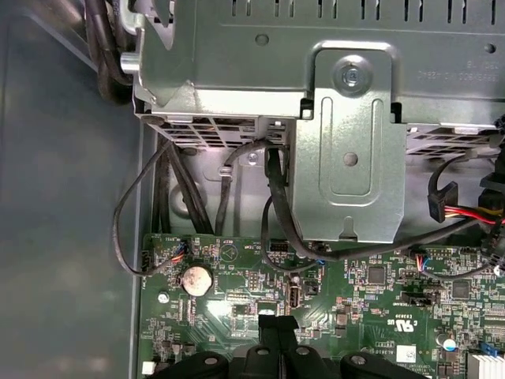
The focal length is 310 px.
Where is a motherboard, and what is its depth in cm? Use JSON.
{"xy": [372, 304], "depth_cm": 21.3}
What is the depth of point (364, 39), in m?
0.136
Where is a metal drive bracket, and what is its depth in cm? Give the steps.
Position in the image: (348, 154)
Edge pixels: (346, 239), (350, 49)
Span in pixels = √((350 - 346)² + (239 - 49)²) = 190 px
True span ≈ 8.3 cm
Distance from the camera = focal length × true span / span in pixels = 310 × 8.3 / 190 = 13.5 cm
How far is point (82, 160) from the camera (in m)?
0.145
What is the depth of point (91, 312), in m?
0.158
